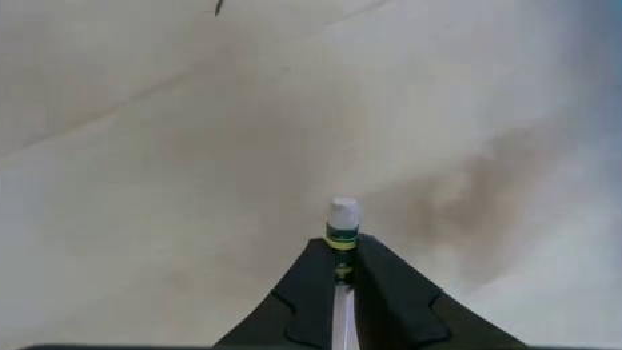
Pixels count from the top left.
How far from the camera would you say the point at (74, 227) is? 11.0 centimeters
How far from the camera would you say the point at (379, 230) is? 13.2 centimeters
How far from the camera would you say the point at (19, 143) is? 10.1 centimeters
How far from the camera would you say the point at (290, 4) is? 10.9 centimeters
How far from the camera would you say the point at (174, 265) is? 11.9 centimeters
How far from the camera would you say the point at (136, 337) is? 12.2 centimeters
